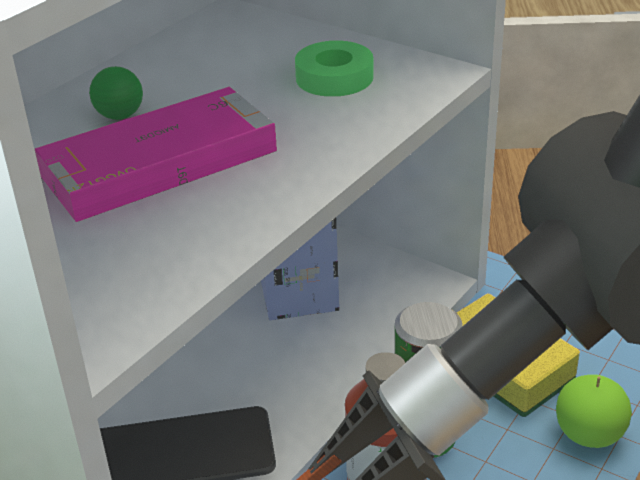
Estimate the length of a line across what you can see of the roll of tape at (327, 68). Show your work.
Physical size ~ 6.5 cm
Endpoints: (295, 68), (372, 68)
Size in pixels = 372 - 295 = 77 px
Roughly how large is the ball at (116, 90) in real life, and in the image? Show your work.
Physical size ~ 4.2 cm
Endpoints: (116, 66), (116, 119)
Size in pixels = 119 - 66 = 53 px
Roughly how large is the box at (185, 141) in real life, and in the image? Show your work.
Physical size ~ 16.8 cm
Endpoints: (49, 187), (264, 115)
Size in pixels = sqrt((264 - 49)**2 + (187 - 115)**2) = 227 px
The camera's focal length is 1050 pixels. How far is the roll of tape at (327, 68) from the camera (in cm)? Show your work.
Depth = focal length * physical size / size in pixels = 1050 * 6.5 / 77 = 88.6 cm
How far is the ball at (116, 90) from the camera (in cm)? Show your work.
Depth = focal length * physical size / size in pixels = 1050 * 4.2 / 53 = 83.2 cm
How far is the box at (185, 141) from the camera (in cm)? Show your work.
Depth = focal length * physical size / size in pixels = 1050 * 16.8 / 227 = 77.7 cm
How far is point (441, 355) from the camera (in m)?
0.627
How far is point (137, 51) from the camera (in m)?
0.957
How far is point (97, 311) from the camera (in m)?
0.662
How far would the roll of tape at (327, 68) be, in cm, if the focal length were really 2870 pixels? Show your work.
Depth = focal length * physical size / size in pixels = 2870 * 6.5 / 77 = 242.3 cm
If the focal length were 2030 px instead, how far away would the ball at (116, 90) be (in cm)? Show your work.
Depth = focal length * physical size / size in pixels = 2030 * 4.2 / 53 = 160.9 cm
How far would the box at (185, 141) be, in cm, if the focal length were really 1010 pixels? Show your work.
Depth = focal length * physical size / size in pixels = 1010 * 16.8 / 227 = 74.7 cm
